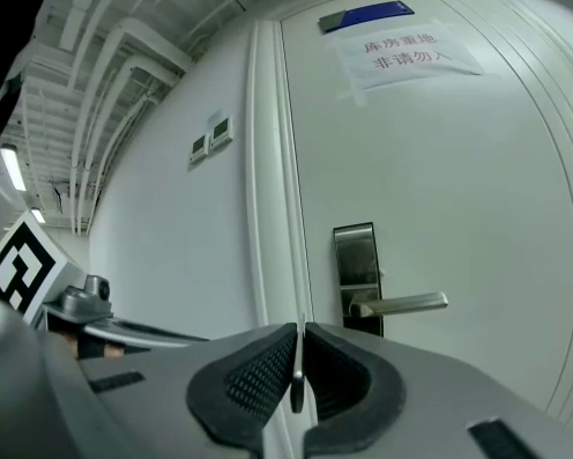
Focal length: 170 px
Using depth, how far is the point at (441, 349) from the lock at (357, 263)?
215 millimetres.
Range to the lock at (357, 263)?
268 millimetres.
How far into the scene is the point at (441, 349), counting from the camera?
183 millimetres.
Which is more close to camera, the point at (406, 265) or the point at (300, 177)?
The point at (406, 265).
Between the point at (423, 150) and the point at (166, 105), which is nearer the lens?
The point at (423, 150).
Tell me how far it is between the point at (386, 138) and the point at (423, 150).
70 millimetres.
